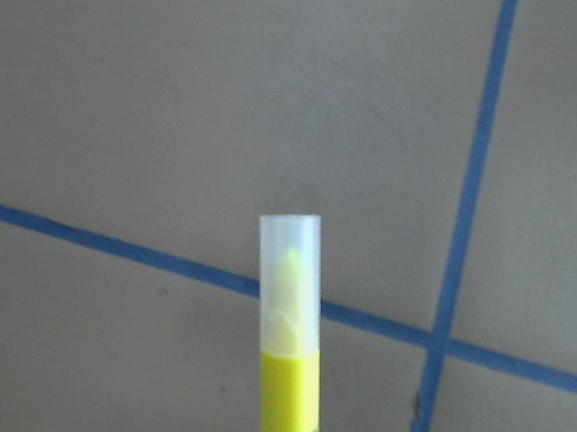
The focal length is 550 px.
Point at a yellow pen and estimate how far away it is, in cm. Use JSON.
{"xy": [289, 237], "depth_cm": 12.5}
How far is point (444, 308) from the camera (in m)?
0.315
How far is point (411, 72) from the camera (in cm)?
35.0
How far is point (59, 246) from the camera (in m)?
0.327
